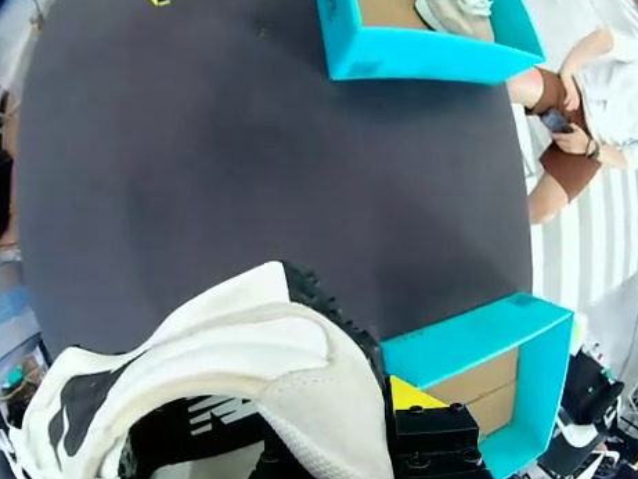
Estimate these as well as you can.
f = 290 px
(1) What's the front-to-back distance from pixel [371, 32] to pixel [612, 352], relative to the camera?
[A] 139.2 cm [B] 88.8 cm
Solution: [A]
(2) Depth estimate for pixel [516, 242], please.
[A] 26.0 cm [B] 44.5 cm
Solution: [B]
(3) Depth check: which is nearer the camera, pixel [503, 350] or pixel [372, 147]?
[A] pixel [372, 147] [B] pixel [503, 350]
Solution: [B]
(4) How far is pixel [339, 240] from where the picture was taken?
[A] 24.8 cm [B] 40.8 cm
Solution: [B]
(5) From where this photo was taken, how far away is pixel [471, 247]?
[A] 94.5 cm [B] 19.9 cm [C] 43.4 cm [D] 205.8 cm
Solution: [C]
